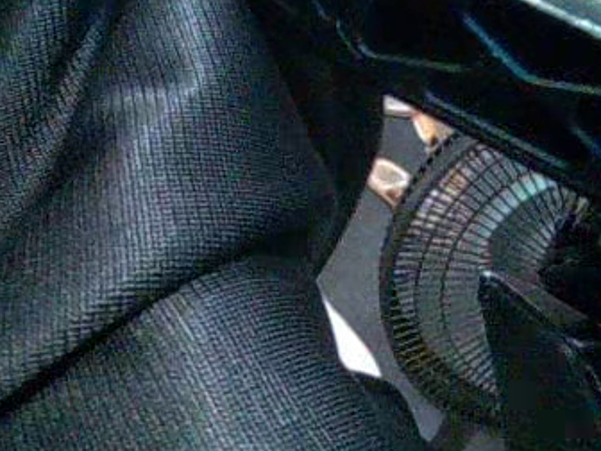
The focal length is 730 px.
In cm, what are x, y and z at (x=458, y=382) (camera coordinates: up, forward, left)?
(-13.1, 63.3, -13.0)

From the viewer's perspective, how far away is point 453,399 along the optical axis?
63.5 centimetres

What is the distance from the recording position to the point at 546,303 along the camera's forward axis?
101 millimetres

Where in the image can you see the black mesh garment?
[84, 317]

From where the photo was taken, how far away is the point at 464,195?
57.9 centimetres

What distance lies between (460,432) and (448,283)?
0.470 feet

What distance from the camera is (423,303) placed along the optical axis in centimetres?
60.7

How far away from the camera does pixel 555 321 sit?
9.6cm

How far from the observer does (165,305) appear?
62 millimetres

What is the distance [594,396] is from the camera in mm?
84

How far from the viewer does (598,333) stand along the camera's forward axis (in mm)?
94

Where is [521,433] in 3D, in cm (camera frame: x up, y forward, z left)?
(-2.6, 9.6, -2.7)
